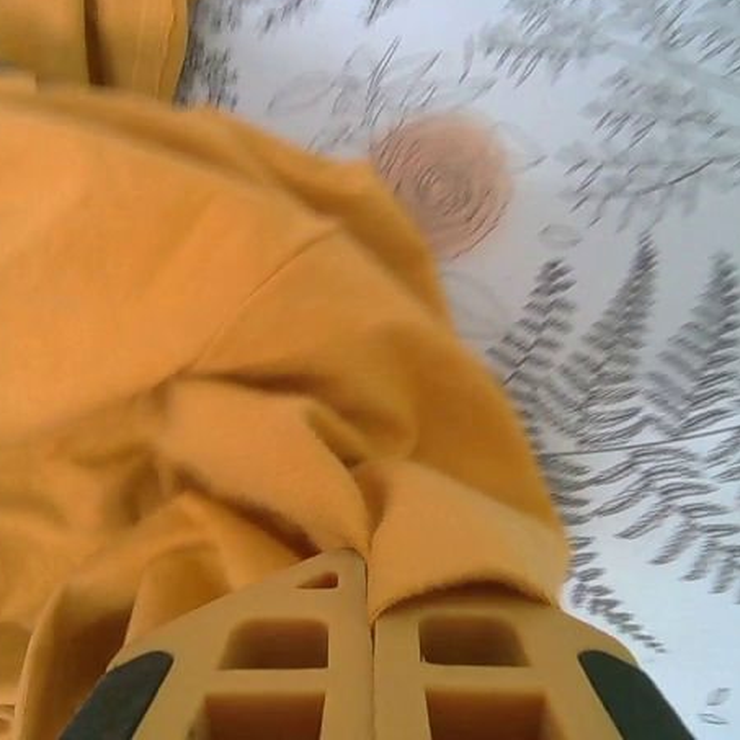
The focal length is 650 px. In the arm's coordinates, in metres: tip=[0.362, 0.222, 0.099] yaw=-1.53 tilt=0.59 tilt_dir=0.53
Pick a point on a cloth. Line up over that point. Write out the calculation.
Cloth: at (159, 368)
Spot straight below the gripper: (464, 490)
Offset right in the picture ≈ -0.054 m
Offset up in the picture ≈ 0.032 m
Picture right, in the arm's axes = (cos(yaw), sin(yaw)) = (cos(-1.53), sin(-1.53)) = (0.041, -0.999)
Picture up, in the arm's axes = (-sin(yaw), cos(yaw)) = (0.999, 0.041)
Move = offset right × picture right + offset up × picture up = -0.054 × (0.041, -0.999) + 0.032 × (0.999, 0.041) = (0.030, 0.055) m
Target = tip + move = (0.362, 0.222) + (0.030, 0.055) = (0.392, 0.277) m
Distance to move = √(0.030² + 0.055²) = 0.063 m
Lined up before the move (within 0.02 m)? 0.063 ≥ 0.02, so no
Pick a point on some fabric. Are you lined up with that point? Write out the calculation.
Fabric: at (79, 20)
Spot straight below the gripper: (464, 490)
Offset right in the picture ≈ -0.110 m
Offset up in the picture ≈ 0.137 m
Picture right, in the arm's axes = (cos(yaw), sin(yaw)) = (cos(-1.53), sin(-1.53)) = (0.041, -0.999)
Picture up, in the arm's axes = (-sin(yaw), cos(yaw)) = (0.999, 0.041)
Move = offset right × picture right + offset up × picture up = -0.110 × (0.041, -0.999) + 0.137 × (0.999, 0.041) = (0.132, 0.116) m
Target = tip + move = (0.362, 0.222) + (0.132, 0.116) = (0.494, 0.338) m
Distance to move = √(0.132² + 0.116²) = 0.176 m
Lined up (within 0.02 m)? 0.176 ≥ 0.02, so no
